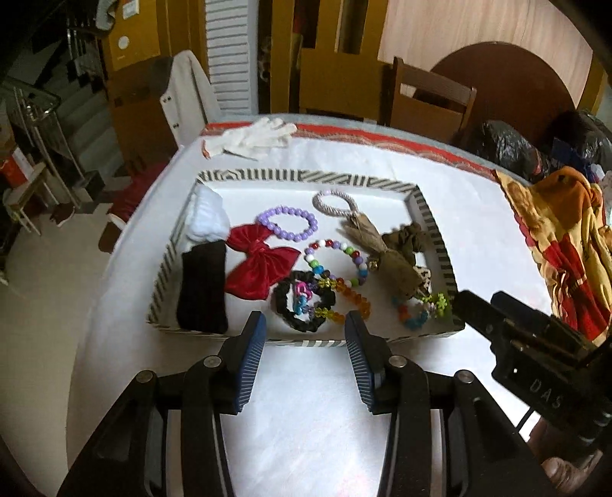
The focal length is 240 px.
the point at (449, 373) distance from lens = 21.1 centimeters.
the point at (229, 229) depth = 26.4 centimeters.
the point at (345, 284) depth value = 25.9 centimeters.
depth to the point at (158, 341) = 20.8 centimeters.
viewer distance to the point at (280, 426) = 17.8 centimeters.
